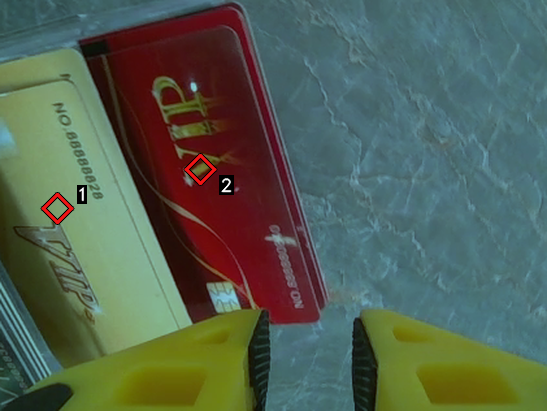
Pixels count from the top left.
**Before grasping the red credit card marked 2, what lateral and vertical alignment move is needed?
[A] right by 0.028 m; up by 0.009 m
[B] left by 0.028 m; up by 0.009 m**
B

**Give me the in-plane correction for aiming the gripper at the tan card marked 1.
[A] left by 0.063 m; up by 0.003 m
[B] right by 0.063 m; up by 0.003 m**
A

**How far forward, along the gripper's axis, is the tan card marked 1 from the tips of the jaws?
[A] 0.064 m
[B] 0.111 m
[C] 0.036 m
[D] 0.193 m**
C

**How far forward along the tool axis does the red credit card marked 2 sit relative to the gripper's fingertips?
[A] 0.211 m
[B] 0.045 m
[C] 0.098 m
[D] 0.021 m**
B

